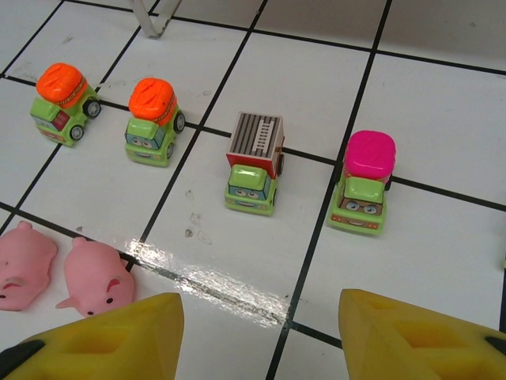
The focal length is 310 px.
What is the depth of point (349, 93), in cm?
22.0
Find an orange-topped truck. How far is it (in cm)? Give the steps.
Position in the image: (67, 102)
Edge pixels: (41, 133), (83, 76)
Size in the image = sqrt((83 - 41)^2 + (133 - 76)^2) = 71 px
True size ≈ 5.2 cm
Distance from the camera = focal length * true size / size in the image = 310 * 5.2 / 71 = 22.7 cm
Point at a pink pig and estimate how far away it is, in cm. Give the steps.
Position in the image: (100, 285)
Edge pixels: (65, 273), (134, 286)
Size in the image = sqrt((134 - 65)^2 + (286 - 273)^2) = 70 px
True size ≈ 3.7 cm
Distance from the camera = focal length * true size / size in the image = 310 * 3.7 / 70 = 16.4 cm
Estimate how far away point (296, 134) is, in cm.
21.2
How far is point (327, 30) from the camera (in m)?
0.25
